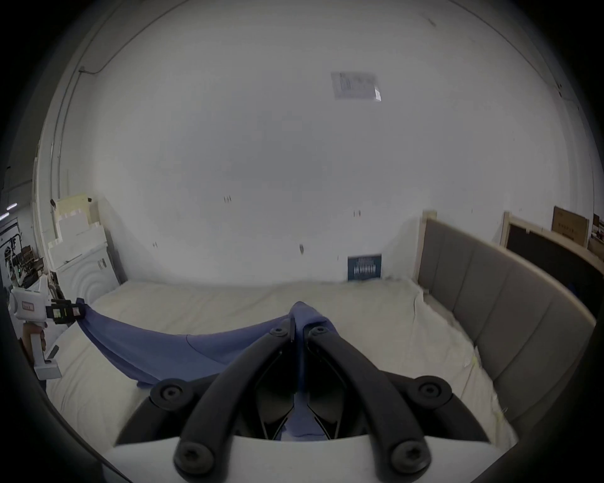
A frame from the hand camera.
Please report the distance between the lens and the spot at pixel <382, 358>. -> 39.7 cm
The spot at pixel <257, 215> or the spot at pixel <339, 150>: which one is farther away from the camera? -> the spot at pixel <257, 215>
What's the depth of the spot at pixel <343, 259> in this frame? -> 86.9 cm
is the spot at pixel <406, 369> further away than 64 cm from cam
Answer yes or no. -> no
Find the real distance, not the image one, between the spot at pixel <433, 194> and the spot at pixel <343, 259>. -> 58.6 cm
Report the point-to-point distance between the spot at pixel <212, 309> and the spot at pixel <382, 358>. -> 69.7 cm
Is the spot at pixel <212, 309> in excess of 140 cm from the lens? Answer yes or no. -> no
